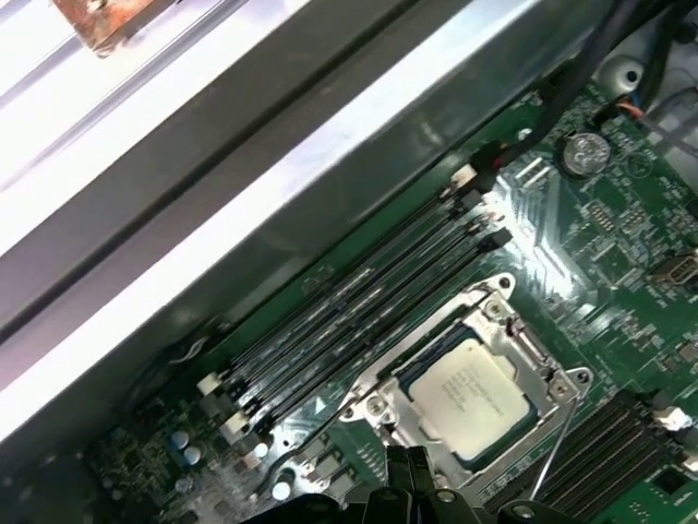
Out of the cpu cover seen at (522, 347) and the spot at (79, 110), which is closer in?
the cpu cover seen at (522, 347)
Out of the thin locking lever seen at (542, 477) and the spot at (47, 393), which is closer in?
the spot at (47, 393)
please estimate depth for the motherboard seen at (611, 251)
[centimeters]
20.0 cm
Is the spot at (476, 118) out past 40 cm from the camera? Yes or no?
no
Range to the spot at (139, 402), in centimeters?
18.8 cm
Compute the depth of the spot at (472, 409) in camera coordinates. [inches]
7.5 in
